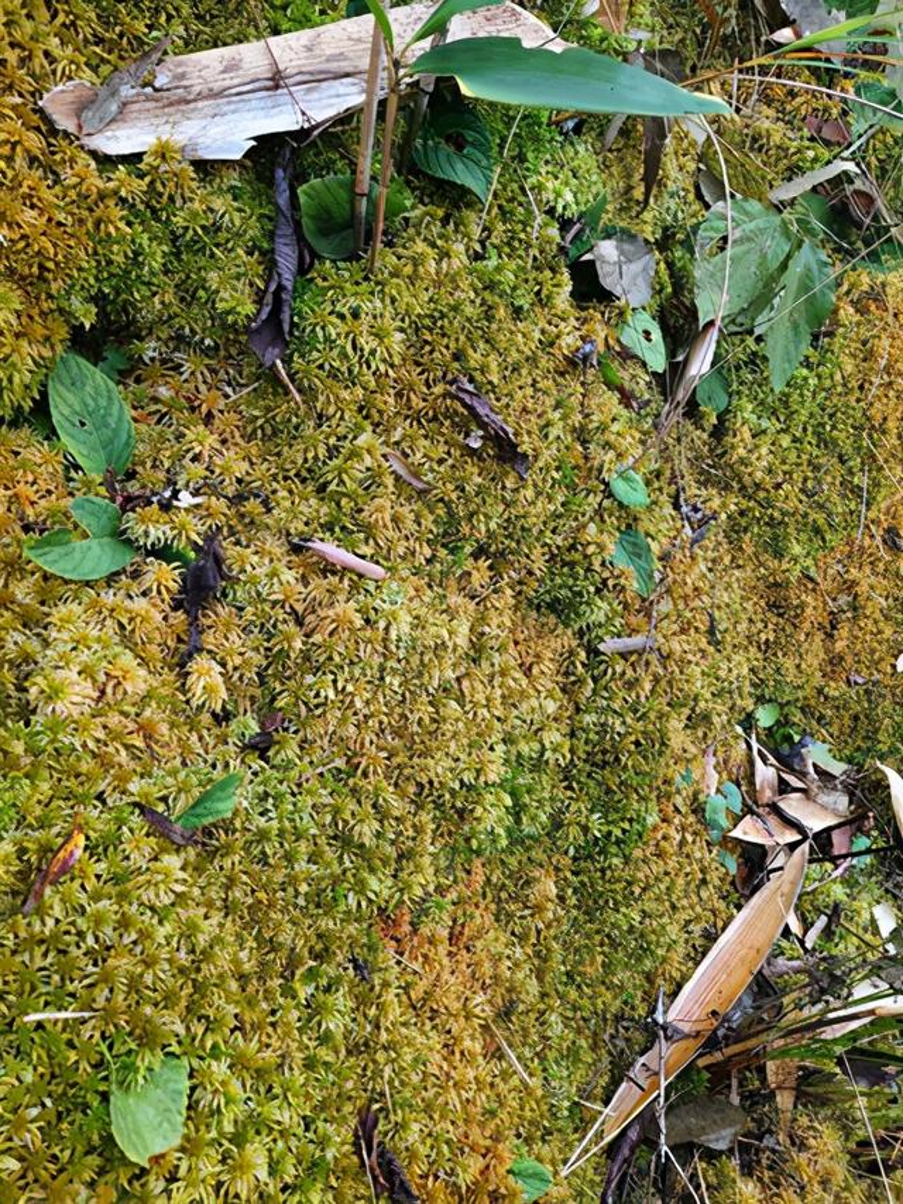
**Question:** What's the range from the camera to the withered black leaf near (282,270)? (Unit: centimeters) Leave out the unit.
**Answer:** 53.8

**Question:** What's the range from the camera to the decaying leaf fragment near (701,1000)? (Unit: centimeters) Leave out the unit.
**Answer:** 63.1

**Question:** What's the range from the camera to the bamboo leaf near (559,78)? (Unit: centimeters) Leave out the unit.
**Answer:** 46.3

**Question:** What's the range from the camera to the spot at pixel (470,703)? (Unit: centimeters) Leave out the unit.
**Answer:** 57.0

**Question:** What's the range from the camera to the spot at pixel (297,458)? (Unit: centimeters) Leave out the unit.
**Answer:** 53.8

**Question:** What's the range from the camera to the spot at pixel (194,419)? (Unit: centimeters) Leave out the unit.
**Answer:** 52.9

